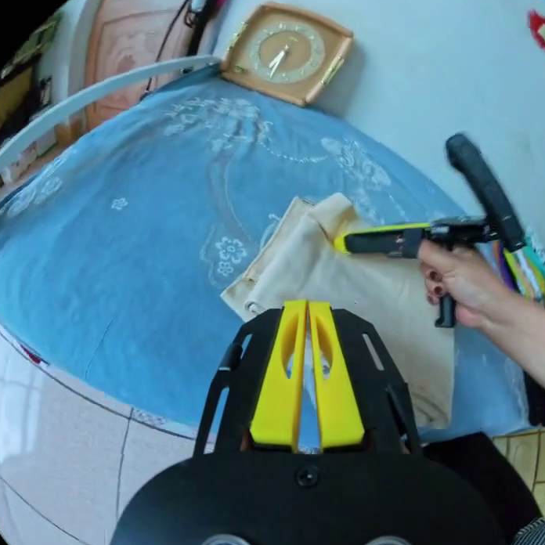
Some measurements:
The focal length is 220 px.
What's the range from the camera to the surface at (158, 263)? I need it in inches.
13.1 in.

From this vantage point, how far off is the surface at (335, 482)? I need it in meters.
0.036 m.

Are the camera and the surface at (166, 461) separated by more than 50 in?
No.

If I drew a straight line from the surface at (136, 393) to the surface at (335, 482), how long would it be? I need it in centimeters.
29.9 cm.

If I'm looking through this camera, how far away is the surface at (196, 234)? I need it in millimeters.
382 mm.

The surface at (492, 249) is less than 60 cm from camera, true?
No.

